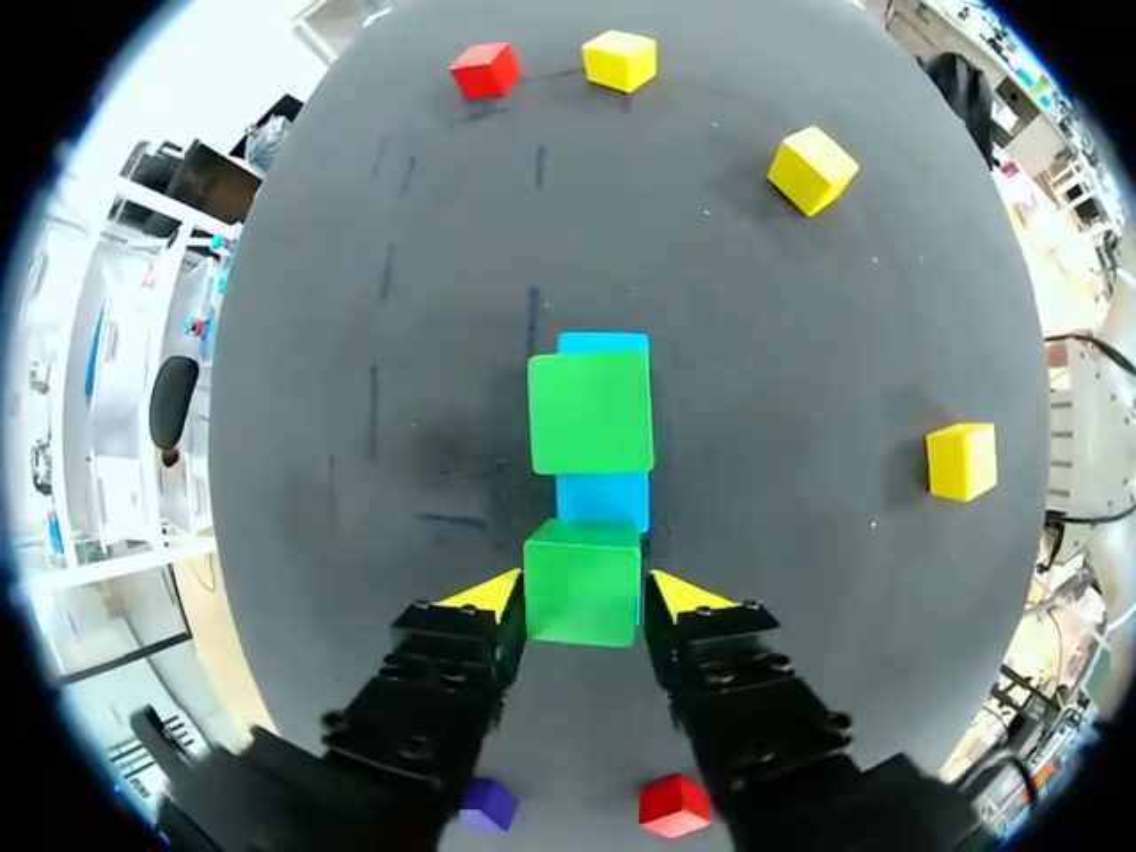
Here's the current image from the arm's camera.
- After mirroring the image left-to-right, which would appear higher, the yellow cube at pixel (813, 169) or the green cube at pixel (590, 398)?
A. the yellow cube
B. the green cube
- A
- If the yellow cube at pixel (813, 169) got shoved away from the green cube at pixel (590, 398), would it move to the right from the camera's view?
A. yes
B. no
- A
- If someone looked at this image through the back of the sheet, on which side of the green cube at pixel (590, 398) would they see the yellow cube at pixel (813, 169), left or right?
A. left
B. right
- A
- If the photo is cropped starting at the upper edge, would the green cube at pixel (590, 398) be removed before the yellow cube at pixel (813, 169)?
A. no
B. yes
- A
